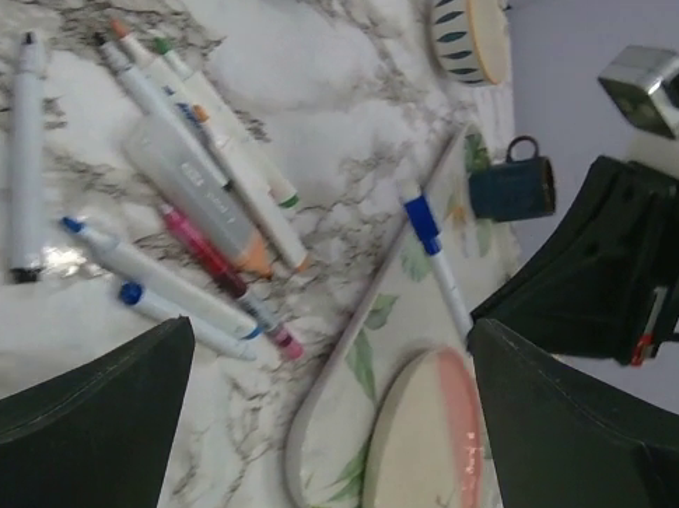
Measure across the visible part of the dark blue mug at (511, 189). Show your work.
Real size ≈ 7.6 cm
Edges: (507, 151), (516, 220)
Size in pixels = sqrt((516 - 507)^2 + (220 - 151)^2) = 70 px
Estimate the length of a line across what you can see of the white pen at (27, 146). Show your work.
Real size ≈ 8.8 cm
Edges: (25, 282), (30, 33)
Size in pixels = sqrt((30 - 25)^2 + (282 - 33)^2) = 249 px
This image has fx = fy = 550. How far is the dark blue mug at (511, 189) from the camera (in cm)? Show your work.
Depth = focal length * real size / size in pixels = 550 * 7.6 / 70 = 59.7 cm
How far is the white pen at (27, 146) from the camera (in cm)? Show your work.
Depth = focal length * real size / size in pixels = 550 * 8.8 / 249 = 19.4 cm
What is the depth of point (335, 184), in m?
0.367
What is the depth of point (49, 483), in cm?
8.2
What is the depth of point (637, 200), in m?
0.267
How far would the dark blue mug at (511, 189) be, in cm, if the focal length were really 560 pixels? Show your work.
Depth = focal length * real size / size in pixels = 560 * 7.6 / 70 = 60.8 cm
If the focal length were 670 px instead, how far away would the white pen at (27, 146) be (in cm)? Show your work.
Depth = focal length * real size / size in pixels = 670 * 8.8 / 249 = 23.7 cm
